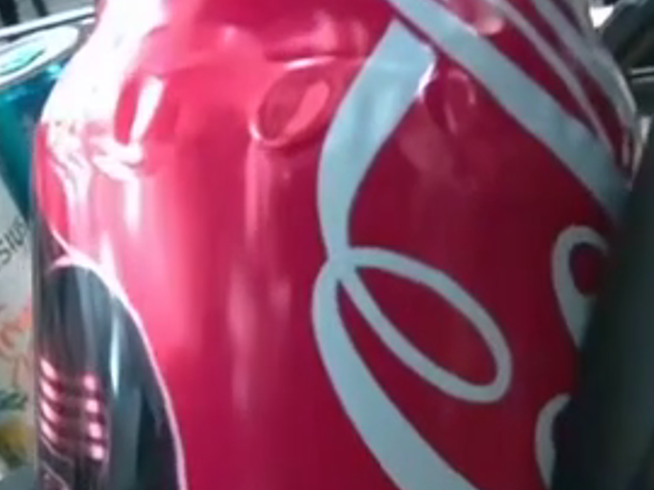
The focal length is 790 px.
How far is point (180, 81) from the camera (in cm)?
6.8
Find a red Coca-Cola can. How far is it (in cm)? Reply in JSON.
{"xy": [335, 134], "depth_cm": 6.4}
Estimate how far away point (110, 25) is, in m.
0.077
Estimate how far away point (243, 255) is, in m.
0.066
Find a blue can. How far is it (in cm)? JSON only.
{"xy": [1, 86], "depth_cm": 25.0}
